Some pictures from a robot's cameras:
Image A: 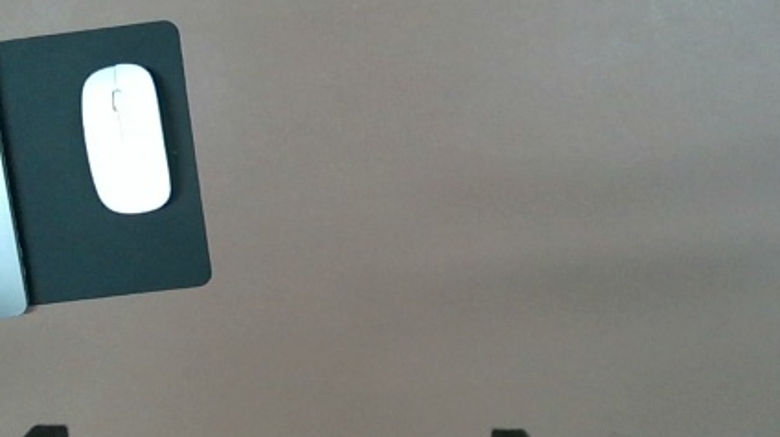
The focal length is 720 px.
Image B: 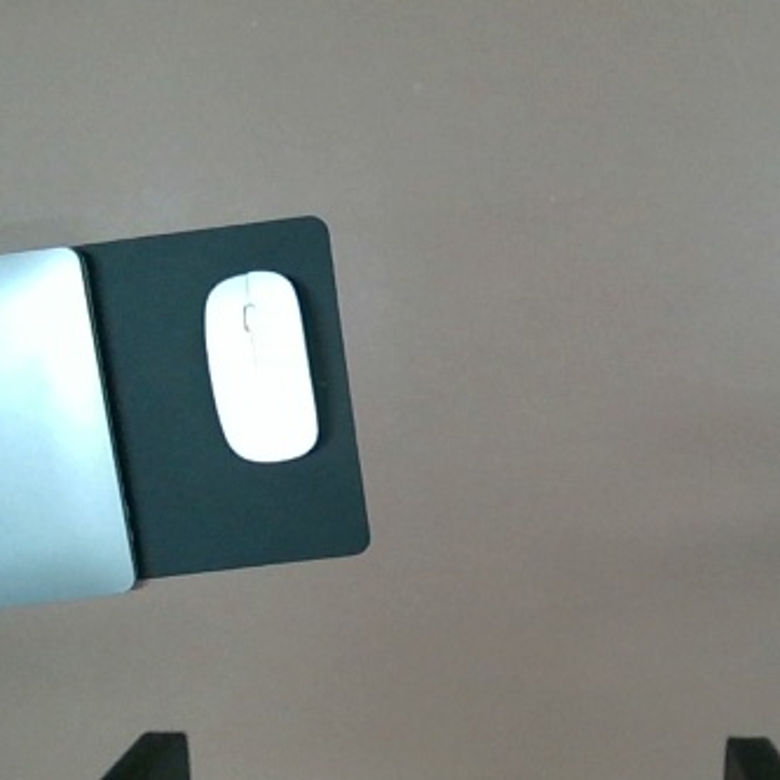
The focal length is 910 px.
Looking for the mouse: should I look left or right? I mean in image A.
Left

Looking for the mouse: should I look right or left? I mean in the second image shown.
Left

